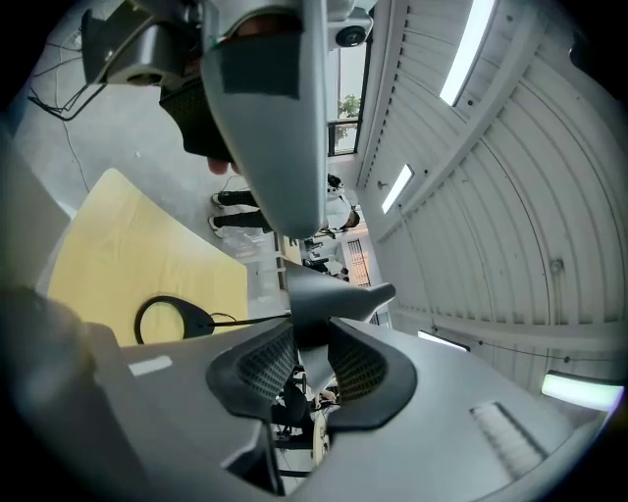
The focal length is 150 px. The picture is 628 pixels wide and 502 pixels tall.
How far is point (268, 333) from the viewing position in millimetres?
78

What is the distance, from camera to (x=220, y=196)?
246.1cm

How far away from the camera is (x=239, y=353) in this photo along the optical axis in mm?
57

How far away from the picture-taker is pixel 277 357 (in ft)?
0.261

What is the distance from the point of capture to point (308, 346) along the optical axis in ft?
0.329

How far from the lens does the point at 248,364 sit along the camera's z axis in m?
0.060

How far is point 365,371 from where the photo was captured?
0.070 meters

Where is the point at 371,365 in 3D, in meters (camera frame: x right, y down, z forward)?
(0.032, 0.066, 0.066)

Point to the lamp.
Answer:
[317,306]

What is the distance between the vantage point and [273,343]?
76 millimetres
